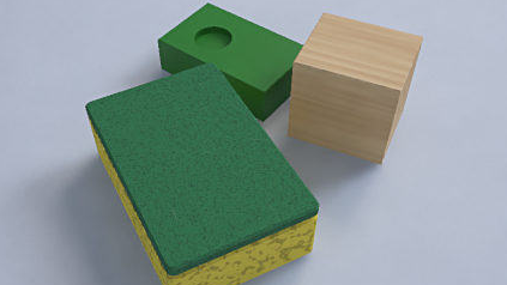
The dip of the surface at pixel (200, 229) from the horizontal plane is 0 degrees.
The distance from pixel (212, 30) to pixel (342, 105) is 0.10 meters.
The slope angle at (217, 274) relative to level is 90 degrees.
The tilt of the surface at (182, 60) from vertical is 1 degree.
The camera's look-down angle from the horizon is 46 degrees.
